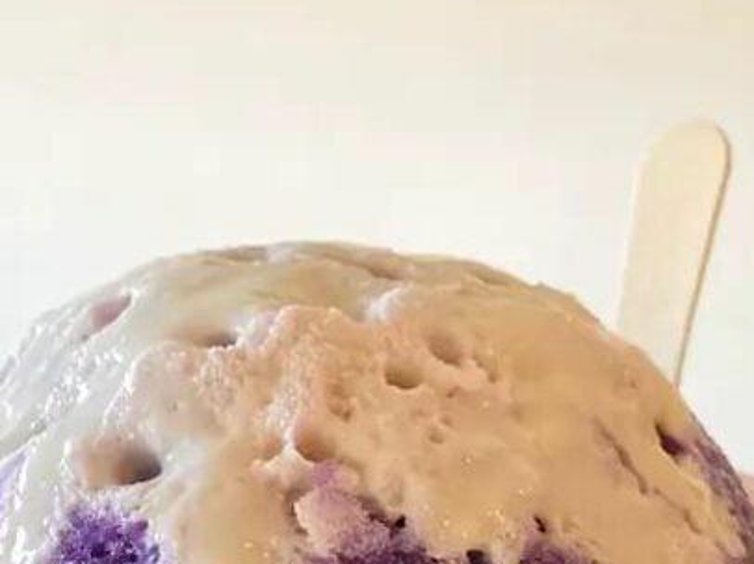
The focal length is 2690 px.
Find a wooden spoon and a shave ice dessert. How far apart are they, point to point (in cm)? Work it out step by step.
Wooden spoon: pixel (671, 240), depth ≈ 45.9 cm
Shave ice dessert: pixel (327, 494), depth ≈ 35.3 cm
Gap in the image plane ≈ 6.4 cm
Depth gap = 45.9 − 35.3 = 10.6 cm
Distance = √(gap in the image plane² + depth gap²) = √(6.4² + 10.6²) = 12.4 cm
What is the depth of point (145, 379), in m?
0.367
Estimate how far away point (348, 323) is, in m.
0.372
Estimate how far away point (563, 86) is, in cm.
61.0
